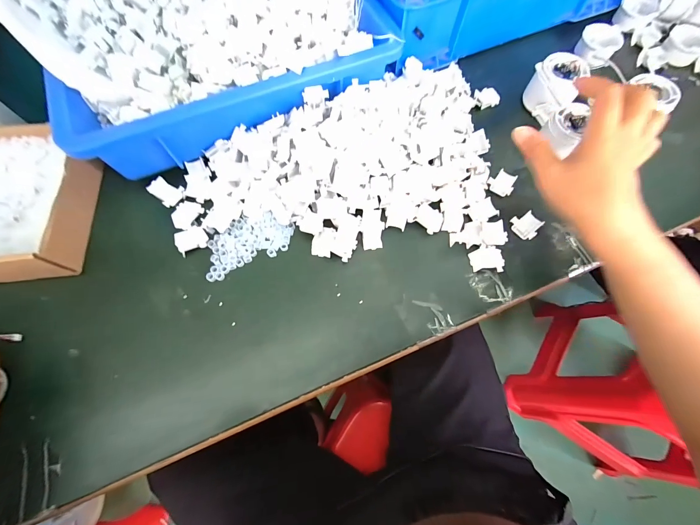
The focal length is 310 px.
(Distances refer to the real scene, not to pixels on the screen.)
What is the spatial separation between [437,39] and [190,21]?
30.2 centimetres

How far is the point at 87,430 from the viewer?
281 mm

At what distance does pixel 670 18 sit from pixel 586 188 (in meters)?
0.428

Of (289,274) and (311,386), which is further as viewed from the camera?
(289,274)

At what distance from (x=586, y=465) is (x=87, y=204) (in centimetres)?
142.4

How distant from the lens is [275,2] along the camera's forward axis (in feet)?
1.210

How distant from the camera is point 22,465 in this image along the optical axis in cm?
27.3

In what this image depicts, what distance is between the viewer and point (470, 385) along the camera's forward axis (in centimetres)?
42.6

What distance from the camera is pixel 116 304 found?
33.1 centimetres

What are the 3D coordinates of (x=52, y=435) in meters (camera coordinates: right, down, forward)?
(-0.273, 0.159, 0.281)

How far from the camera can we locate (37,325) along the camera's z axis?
322mm

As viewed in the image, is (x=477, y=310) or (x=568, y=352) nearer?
(x=477, y=310)

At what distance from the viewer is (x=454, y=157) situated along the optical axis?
0.361 metres

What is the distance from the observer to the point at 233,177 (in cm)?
35.6

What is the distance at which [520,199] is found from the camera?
35.0cm

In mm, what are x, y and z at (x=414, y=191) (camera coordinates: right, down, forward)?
(74, -82, 350)

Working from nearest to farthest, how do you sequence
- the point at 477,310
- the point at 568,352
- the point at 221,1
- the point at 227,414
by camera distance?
the point at 227,414, the point at 477,310, the point at 221,1, the point at 568,352

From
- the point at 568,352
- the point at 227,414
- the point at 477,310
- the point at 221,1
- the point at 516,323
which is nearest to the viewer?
the point at 227,414

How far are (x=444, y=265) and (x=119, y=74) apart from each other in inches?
17.59

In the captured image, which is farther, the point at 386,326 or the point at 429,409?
the point at 429,409

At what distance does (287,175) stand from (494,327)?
101.6cm

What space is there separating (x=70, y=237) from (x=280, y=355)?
0.259m

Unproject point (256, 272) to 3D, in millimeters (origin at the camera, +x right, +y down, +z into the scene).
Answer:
(-104, 12, 339)
